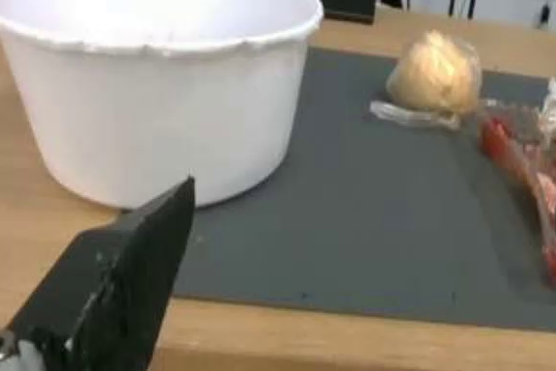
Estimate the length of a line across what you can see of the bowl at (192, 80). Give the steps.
True size ≈ 17.9 cm
Endpoints: (14, 80), (300, 80)
Size in the image = 300 - 14 = 286 px
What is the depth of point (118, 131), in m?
0.279
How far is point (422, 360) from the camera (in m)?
0.259
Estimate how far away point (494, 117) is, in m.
0.433
